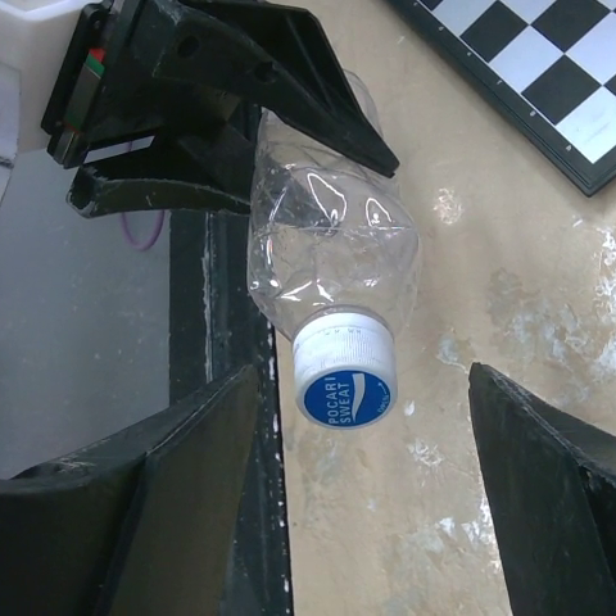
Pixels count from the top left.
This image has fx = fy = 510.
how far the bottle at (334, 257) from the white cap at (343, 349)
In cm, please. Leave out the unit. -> 4.3
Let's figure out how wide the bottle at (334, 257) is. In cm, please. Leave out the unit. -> 6.0
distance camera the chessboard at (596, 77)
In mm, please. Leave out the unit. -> 307
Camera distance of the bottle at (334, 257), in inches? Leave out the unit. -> 6.7
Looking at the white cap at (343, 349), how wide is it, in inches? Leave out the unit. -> 1.1
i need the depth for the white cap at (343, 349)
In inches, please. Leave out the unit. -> 5.5
